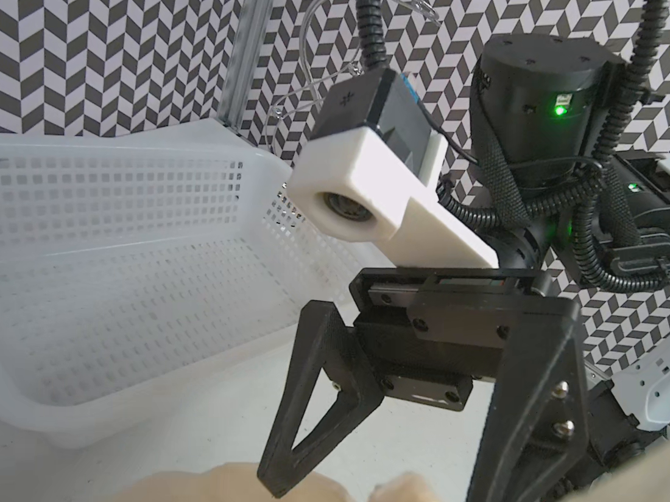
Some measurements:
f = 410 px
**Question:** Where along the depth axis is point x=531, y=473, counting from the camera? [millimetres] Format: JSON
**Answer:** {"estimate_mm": 141}

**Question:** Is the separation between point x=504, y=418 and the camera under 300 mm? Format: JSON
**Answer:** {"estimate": true}

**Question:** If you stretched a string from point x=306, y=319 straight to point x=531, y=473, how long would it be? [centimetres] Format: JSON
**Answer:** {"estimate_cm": 11.8}

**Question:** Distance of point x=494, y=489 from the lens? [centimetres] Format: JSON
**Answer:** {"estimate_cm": 12.0}

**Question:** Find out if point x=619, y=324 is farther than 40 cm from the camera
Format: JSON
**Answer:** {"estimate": true}

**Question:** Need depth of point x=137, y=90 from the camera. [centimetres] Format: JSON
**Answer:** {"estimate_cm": 64.1}

